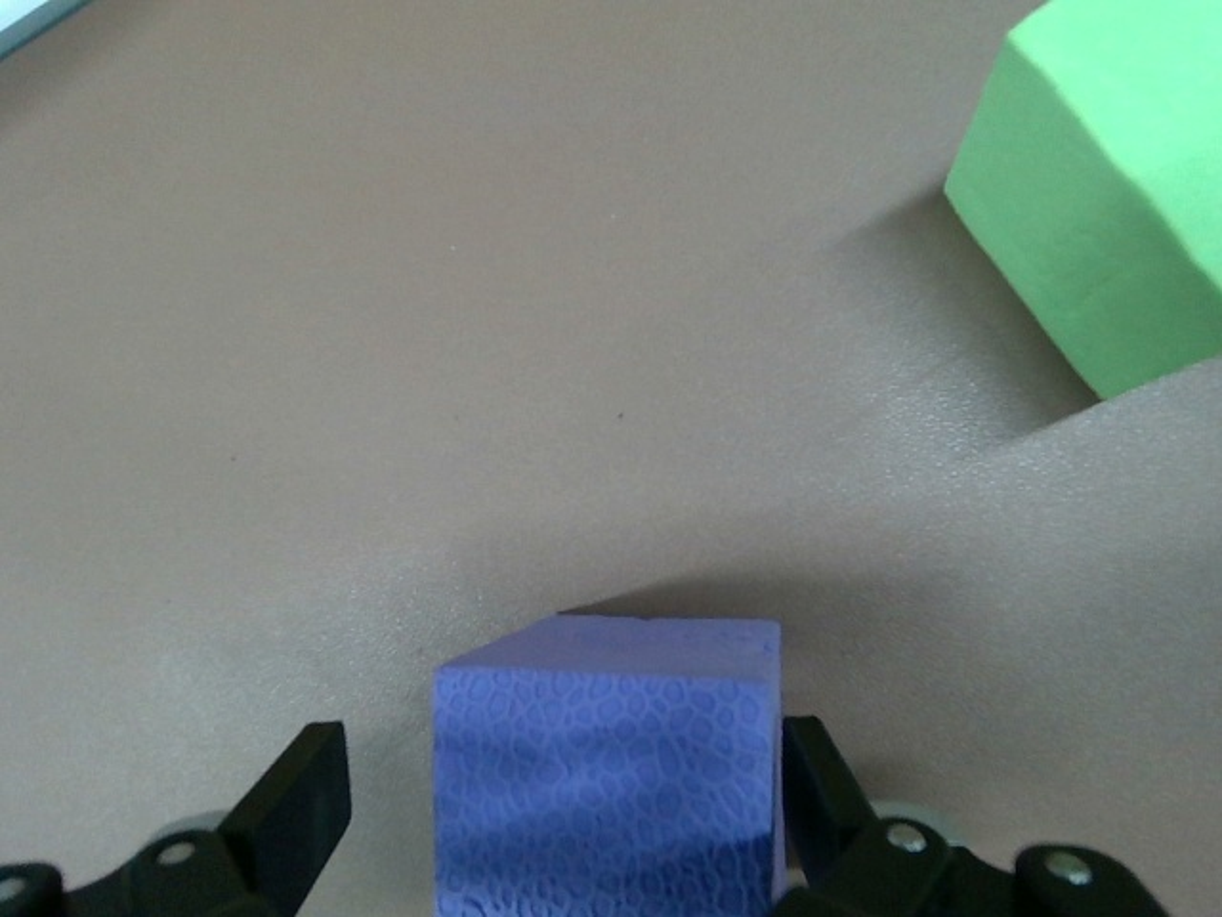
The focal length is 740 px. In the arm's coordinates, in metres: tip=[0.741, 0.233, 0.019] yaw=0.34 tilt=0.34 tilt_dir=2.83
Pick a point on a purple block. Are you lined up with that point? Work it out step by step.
Purple block: at (608, 767)
Where the gripper would land: (566, 730)
Error right in the picture ~ 0.021 m
Error up in the picture ~ 0.006 m, after correcting for the viewing angle (in raw pixels, the point is below the landing spot)
Picture right, in the arm's axes = (cos(yaw), sin(yaw)) = (cos(0.34), sin(0.34)) = (0.943, 0.333)
Picture up, in the arm's axes = (-sin(yaw), cos(yaw)) = (-0.333, 0.943)
Move = error right * picture right + error up * picture up = 0.021 * (0.943, 0.333) + 0.006 * (-0.333, 0.943) = (0.018, 0.013) m
Target = tip + move = (0.741, 0.233) + (0.018, 0.013) = (0.759, 0.246) m
Length of the move = sqrt(0.018**2 + 0.013**2) = 0.022 m
Lined up (within 0.02 m)? 0.022 >= 0.02, so no
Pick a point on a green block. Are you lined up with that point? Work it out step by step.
Green block: at (1108, 182)
Where the gripper would land: (566, 730)
Error right in the picture ~ 0.101 m
Error up in the picture ~ 0.096 m
Picture right, in the arm's axes = (cos(yaw), sin(yaw)) = (cos(0.34), sin(0.34)) = (0.943, 0.333)
Picture up, in the arm's axes = (-sin(yaw), cos(yaw)) = (-0.333, 0.943)
Move = error right * picture right + error up * picture up = 0.101 * (0.943, 0.333) + 0.096 * (-0.333, 0.943) = (0.063, 0.124) m
Target = tip + move = (0.741, 0.233) + (0.063, 0.124) = (0.804, 0.357) m
Length of the move = sqrt(0.063**2 + 0.124**2) = 0.139 m
Lined up (within 0.02 m)? 0.139 >= 0.02, so no
